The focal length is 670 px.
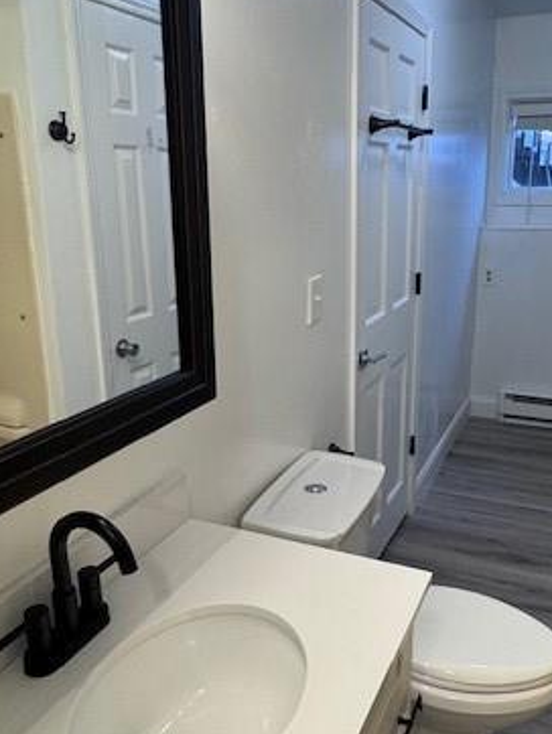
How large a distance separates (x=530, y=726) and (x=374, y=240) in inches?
61.0

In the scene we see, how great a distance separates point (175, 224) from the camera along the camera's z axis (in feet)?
3.85

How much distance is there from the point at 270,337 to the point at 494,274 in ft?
9.59

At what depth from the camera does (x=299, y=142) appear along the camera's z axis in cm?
164

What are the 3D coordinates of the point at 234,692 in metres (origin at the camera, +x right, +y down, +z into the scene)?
(-0.06, 0.51, 1.05)

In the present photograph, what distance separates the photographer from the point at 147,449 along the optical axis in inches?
47.6

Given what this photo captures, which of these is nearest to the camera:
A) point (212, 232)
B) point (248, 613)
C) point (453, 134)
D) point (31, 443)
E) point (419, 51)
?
point (31, 443)

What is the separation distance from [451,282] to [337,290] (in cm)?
171

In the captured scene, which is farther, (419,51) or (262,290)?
(419,51)

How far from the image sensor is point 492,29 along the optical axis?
3.72 metres

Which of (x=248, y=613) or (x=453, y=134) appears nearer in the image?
(x=248, y=613)

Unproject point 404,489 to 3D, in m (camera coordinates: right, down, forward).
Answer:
(0.57, 0.54, 2.91)

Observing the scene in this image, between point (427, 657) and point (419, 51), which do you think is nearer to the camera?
point (427, 657)

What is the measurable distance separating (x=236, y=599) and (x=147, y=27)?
3.05 feet

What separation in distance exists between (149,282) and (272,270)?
0.48 meters

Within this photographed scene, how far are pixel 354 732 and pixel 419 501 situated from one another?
94.5 inches

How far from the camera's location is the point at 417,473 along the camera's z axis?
3.11 m

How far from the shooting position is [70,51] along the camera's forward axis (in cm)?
97

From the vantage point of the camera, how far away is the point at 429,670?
1438mm

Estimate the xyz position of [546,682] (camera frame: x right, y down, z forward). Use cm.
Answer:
(59, 69, 144)

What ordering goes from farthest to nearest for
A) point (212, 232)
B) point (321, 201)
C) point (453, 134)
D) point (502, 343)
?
point (502, 343) → point (453, 134) → point (321, 201) → point (212, 232)

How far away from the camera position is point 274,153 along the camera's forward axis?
5.01ft

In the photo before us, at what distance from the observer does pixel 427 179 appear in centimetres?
273
